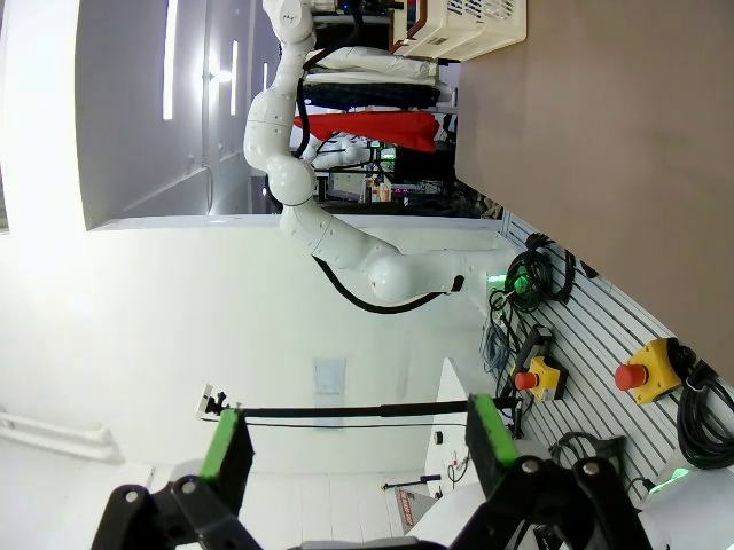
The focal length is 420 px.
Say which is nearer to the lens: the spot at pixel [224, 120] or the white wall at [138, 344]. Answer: the white wall at [138, 344]
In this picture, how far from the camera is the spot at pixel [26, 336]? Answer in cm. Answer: 192.6 centimetres
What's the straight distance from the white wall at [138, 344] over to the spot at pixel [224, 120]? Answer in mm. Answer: 3107 millimetres
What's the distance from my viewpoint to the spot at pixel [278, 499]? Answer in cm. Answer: 229.0 centimetres
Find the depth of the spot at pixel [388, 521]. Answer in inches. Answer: 86.0 inches
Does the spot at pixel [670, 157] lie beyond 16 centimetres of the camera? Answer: yes
